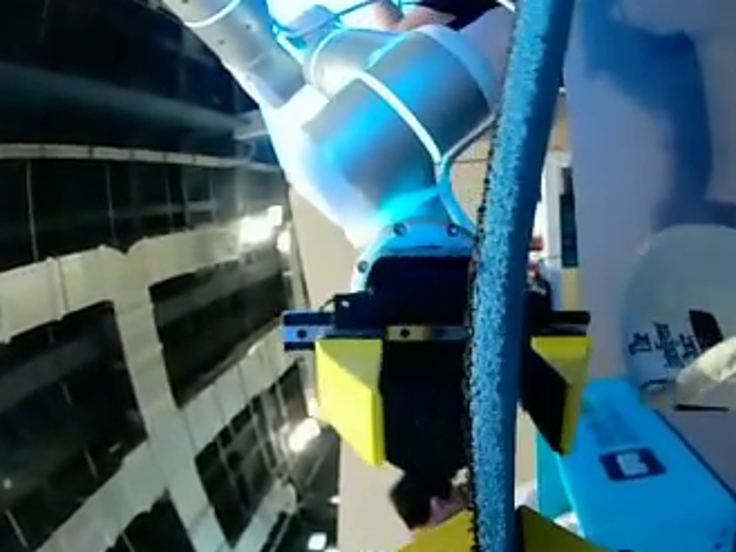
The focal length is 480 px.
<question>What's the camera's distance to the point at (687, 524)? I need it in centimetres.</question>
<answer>Roughly 26.7 centimetres.</answer>
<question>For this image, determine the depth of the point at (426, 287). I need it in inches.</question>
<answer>Roughly 8.2 inches.</answer>
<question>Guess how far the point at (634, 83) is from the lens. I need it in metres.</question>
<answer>Roughly 0.472 metres.</answer>
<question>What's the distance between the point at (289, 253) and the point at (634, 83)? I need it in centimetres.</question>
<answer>Roughly 712.9 centimetres.</answer>
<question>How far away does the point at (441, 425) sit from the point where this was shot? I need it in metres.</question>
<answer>Roughly 0.223 metres.</answer>
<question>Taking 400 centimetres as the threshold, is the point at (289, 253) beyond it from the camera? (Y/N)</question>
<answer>Y.</answer>
